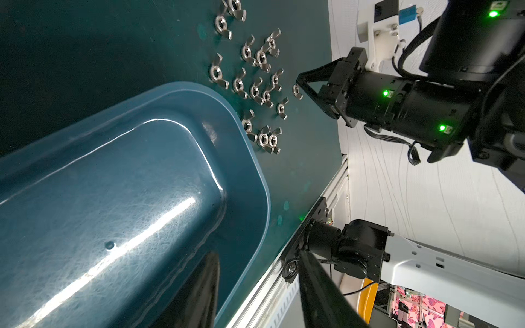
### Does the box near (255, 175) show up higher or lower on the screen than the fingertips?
higher

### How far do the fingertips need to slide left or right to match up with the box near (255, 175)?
left by 0.5 cm

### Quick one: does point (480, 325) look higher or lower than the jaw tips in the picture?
lower

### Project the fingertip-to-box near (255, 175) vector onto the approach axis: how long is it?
9.6 cm

